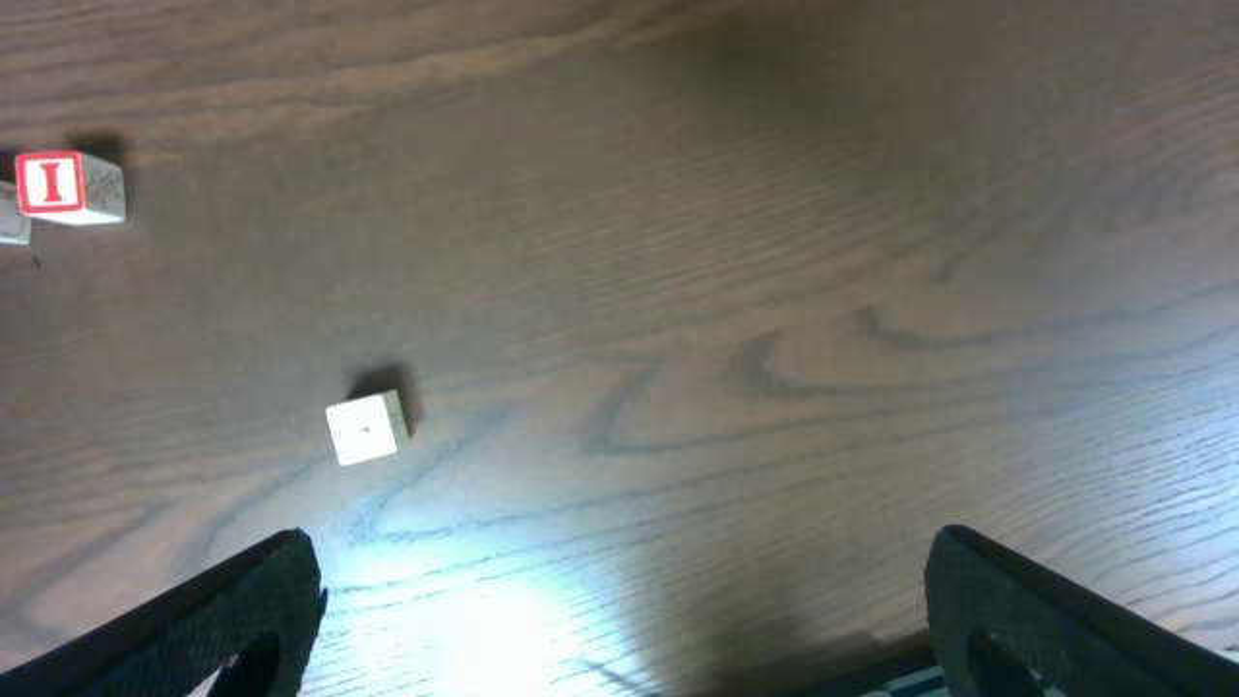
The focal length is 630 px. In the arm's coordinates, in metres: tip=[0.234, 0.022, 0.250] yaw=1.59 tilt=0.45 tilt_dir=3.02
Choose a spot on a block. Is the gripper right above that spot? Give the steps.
Block: pixel (70, 184)
Going straight down, the gripper lands at: (583, 414)
Gap right in the image ≈ -0.254 m
Gap up in the image ≈ 0.115 m
Image right, in the arm's axes = (cos(yaw), sin(yaw)) = (cos(1.59), sin(1.59)) = (-0.019, 1.000)
Image up, in the arm's axes = (-sin(yaw), cos(yaw)) = (-1.000, -0.019)
Move = gap right · image right + gap up · image up = -0.254 · (-0.019, 1.000) + 0.115 · (-1.000, -0.019) = (-0.110, -0.256) m
New position = tip + move = (0.234, 0.022) + (-0.110, -0.256) = (0.124, -0.234) m
Length of the move = √((-0.110)² + (-0.256)²) = 0.279 m
Lined up (within 0.02 m)? 0.279 ≥ 0.02, so no
